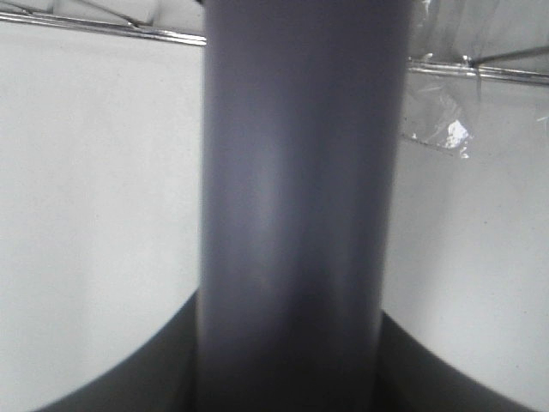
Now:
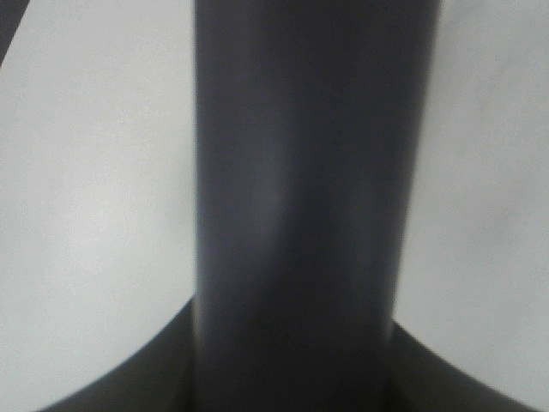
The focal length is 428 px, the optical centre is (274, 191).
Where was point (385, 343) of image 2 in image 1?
on the gripper
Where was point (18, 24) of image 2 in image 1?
out of view
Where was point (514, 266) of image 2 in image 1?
hidden
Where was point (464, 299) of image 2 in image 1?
hidden
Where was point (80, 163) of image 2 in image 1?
out of view
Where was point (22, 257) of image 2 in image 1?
out of view
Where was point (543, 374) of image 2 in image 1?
out of view
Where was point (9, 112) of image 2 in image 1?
out of view
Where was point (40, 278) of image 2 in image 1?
out of view
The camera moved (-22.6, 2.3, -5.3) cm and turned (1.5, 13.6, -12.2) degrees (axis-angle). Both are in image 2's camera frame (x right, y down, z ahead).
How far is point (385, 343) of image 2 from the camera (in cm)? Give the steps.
In image 1: it moves with the camera, so can't triangulate
Estimated depth ≈ 8.1 cm
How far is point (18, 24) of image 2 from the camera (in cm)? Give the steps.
In image 1: out of view, so can't triangulate
Estimated depth ≈ 18.3 cm
